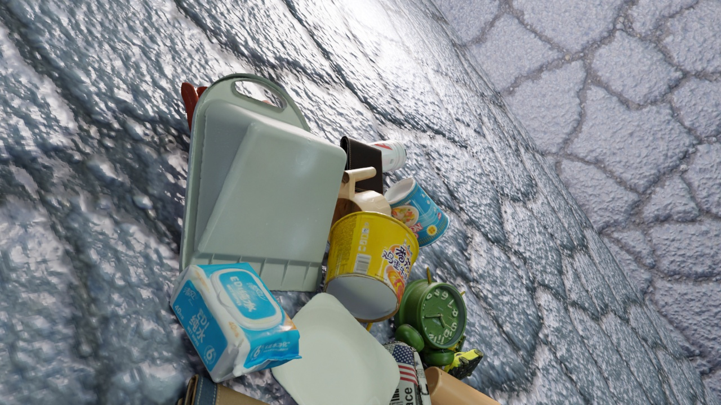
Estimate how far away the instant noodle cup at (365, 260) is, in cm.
74.7
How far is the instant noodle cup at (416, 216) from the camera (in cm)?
97.4
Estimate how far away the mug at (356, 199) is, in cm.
84.8
